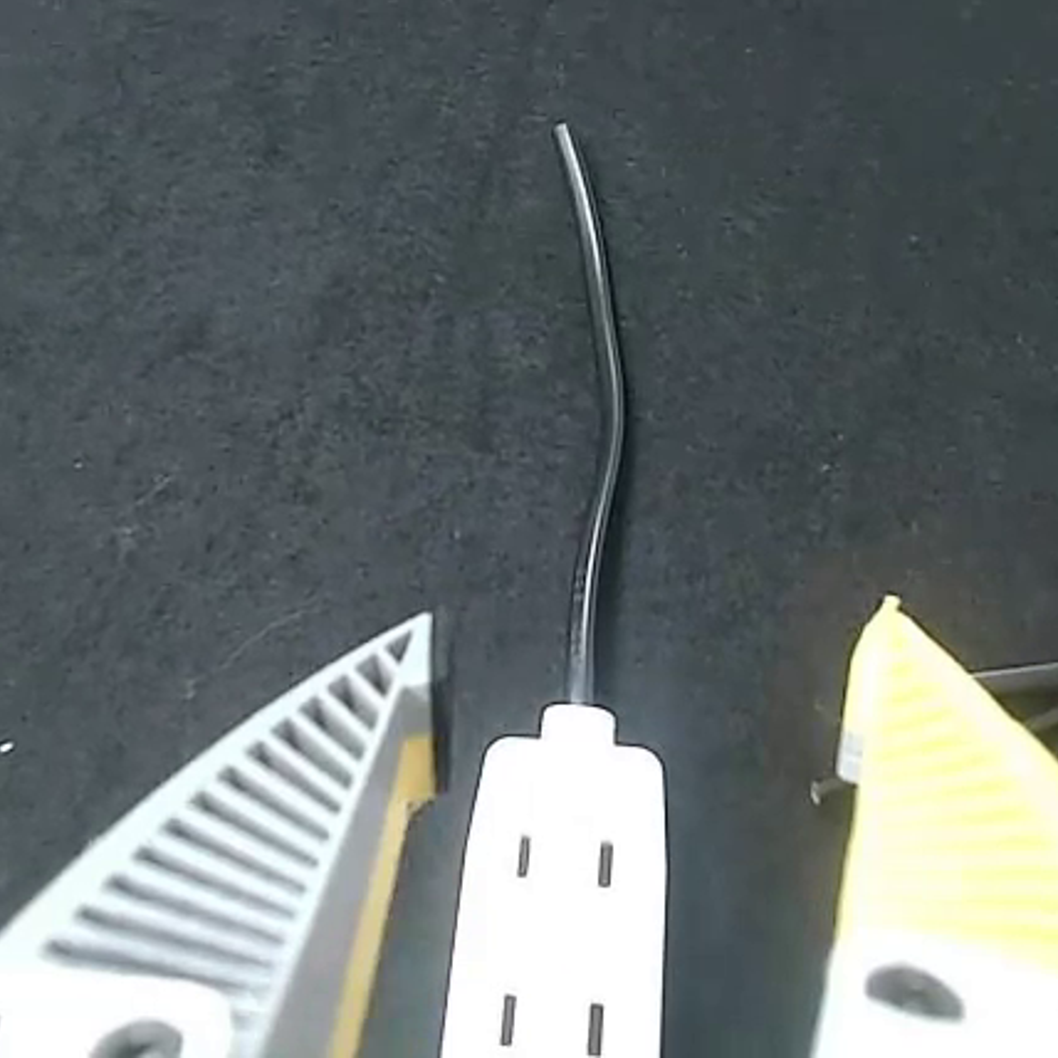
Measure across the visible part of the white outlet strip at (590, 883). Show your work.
Physical span ≈ 2.9 cm
Opposite edges: (463, 879), (666, 886)
Apparent span = sqrt((666 - 463)^2 + (886 - 879)^2) = 203 px
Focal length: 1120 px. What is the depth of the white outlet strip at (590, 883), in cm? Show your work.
Distance = focal length * physical span / apparent span = 1120 * 2.9 / 203 = 16.0 cm
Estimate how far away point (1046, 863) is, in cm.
9.4
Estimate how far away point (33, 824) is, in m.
0.18
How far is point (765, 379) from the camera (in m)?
0.22
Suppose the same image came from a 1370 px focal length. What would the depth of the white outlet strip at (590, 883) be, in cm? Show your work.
Distance = focal length * physical span / apparent span = 1370 * 2.9 / 203 = 19.6 cm
